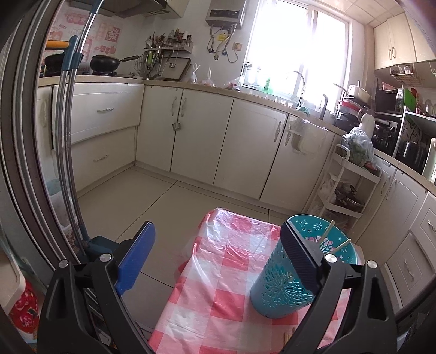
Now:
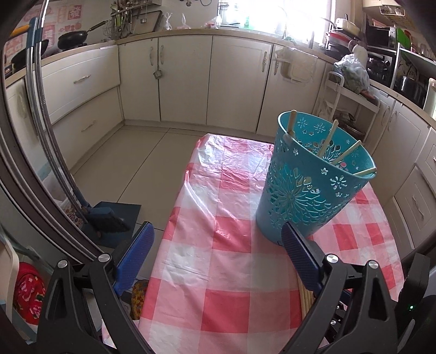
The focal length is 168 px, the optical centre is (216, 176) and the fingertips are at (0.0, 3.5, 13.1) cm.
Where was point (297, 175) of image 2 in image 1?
[289, 276]
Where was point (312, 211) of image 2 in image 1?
[297, 299]
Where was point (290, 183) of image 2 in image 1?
[283, 279]
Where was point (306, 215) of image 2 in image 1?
[291, 301]
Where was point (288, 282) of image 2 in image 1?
[270, 345]
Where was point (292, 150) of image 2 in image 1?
[289, 260]
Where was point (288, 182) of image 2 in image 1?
[282, 278]
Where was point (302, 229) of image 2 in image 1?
[287, 309]
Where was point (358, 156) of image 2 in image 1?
[346, 252]
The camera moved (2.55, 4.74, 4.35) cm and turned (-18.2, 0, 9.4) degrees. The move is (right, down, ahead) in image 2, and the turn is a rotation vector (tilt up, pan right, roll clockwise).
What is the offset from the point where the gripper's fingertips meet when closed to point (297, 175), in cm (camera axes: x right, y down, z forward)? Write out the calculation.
In image 1: (289, 276)
Lens distortion: too large to triangulate
Depth by eye ≈ 14.3 cm
Right of the camera ≈ 7.4 cm
Down from the camera ≈ -0.1 cm
From the fingertips = (right, down, depth) − fingertips = (7.4, -0.1, 14.3) − (0.0, 3.5, 13.1) = (7.4, -3.6, 1.2) cm
Between the fingers? no
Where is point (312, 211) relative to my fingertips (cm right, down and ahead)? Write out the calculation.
In image 1: (297, 299)
Lens distortion: too large to triangulate
Depth by eye ≈ 15.1 cm
Right of the camera ≈ 9.9 cm
Down from the camera ≈ 3.6 cm
From the fingertips = (right, down, depth) − fingertips = (9.9, 3.6, 15.1) − (0.0, 3.5, 13.1) = (9.9, 0.1, 2.0) cm
Between the fingers? no
